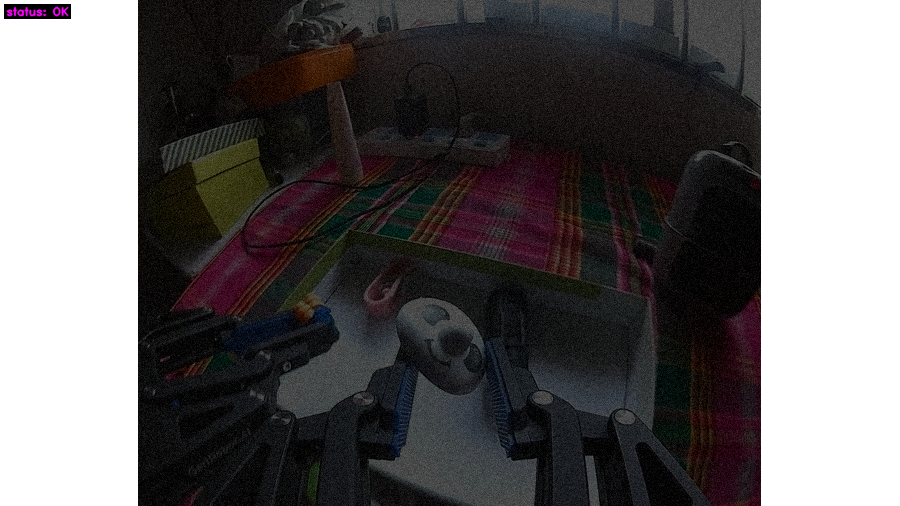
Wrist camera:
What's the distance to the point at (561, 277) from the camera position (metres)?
Its depth is about 0.170 m.

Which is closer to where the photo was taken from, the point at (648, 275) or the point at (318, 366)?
It looks like the point at (318, 366) is nearer.

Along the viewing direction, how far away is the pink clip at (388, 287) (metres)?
I'd say 0.198 m.

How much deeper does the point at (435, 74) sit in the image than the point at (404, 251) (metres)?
by 0.243 m

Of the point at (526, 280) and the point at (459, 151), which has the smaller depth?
That would be the point at (526, 280).

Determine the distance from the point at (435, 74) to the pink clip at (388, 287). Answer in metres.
I'd say 0.455 m.

